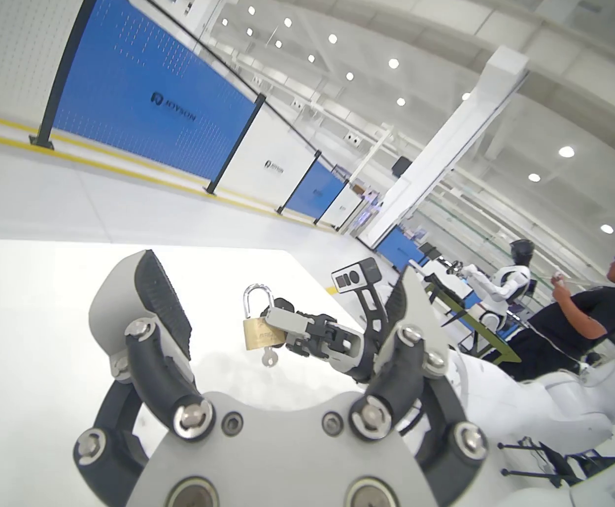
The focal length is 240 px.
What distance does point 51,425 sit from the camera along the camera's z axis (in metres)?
0.17

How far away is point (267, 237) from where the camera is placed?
270.1 cm

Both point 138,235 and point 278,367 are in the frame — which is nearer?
point 278,367

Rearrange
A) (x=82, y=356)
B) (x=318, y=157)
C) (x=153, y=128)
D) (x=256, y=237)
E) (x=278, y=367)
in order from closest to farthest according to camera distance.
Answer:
(x=82, y=356)
(x=278, y=367)
(x=153, y=128)
(x=256, y=237)
(x=318, y=157)

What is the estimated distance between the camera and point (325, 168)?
4.03m

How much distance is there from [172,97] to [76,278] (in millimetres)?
2079

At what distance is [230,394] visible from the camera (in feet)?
1.02

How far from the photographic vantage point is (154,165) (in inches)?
78.67

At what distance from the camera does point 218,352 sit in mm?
352

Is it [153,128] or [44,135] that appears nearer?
[44,135]

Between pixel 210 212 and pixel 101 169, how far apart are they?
87.1 cm

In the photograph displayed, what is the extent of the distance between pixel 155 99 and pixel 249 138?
1023 millimetres

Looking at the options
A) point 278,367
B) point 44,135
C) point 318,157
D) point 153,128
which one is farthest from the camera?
point 318,157

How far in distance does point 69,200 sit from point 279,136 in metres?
2.26

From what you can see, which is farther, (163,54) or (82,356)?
(163,54)

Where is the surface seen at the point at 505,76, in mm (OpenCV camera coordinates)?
(4097, -3654, 4755)

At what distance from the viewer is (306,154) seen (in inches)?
135.16

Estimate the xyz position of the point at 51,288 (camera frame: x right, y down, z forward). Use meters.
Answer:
(-0.317, 0.043, 0.252)

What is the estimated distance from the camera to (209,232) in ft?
6.23

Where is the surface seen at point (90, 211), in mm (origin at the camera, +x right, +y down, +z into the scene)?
(-1212, -239, 1191)

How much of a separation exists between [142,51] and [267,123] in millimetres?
1330

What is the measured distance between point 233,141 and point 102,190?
140.4cm

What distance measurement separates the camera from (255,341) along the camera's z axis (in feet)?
0.80
